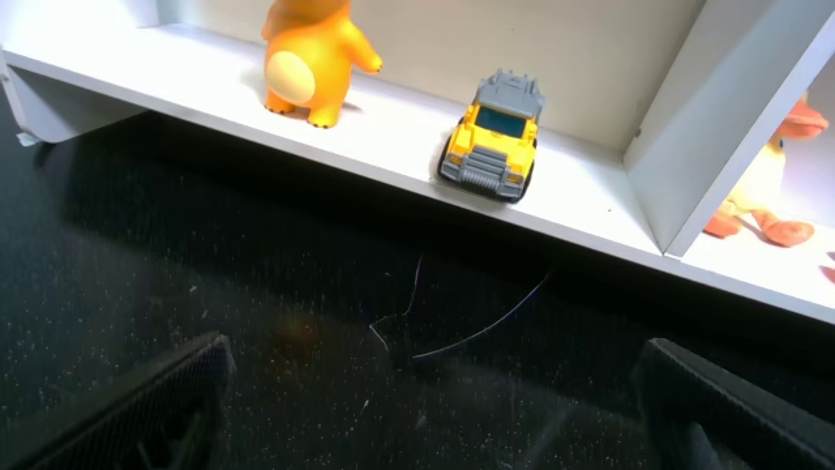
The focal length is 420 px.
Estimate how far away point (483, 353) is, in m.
0.30
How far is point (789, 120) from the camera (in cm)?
30.2
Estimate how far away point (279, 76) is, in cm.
31.1
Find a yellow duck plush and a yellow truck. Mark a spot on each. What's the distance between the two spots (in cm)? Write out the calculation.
Yellow duck plush: pixel (752, 200), depth ≈ 32.2 cm
Yellow truck: pixel (488, 156), depth ≈ 26.7 cm
Offset across the image ≈ 21.5 cm
Depth offset = 32.2 − 26.7 = 5.5 cm
Total distance = √(offset across the image² + depth offset²) = √(21.5² + 5.5²) = 22.2 cm
